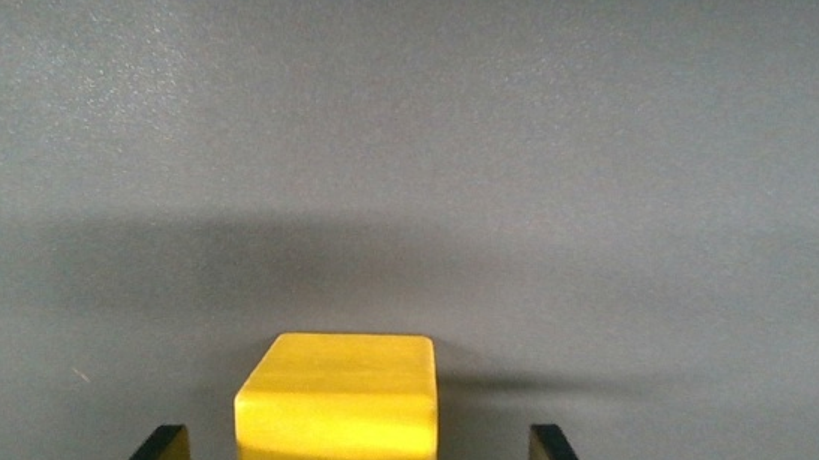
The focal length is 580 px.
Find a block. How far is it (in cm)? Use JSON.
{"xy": [339, 456], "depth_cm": 13.4}
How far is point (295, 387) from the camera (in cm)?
14.1
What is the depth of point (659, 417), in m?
0.19
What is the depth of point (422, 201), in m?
0.18
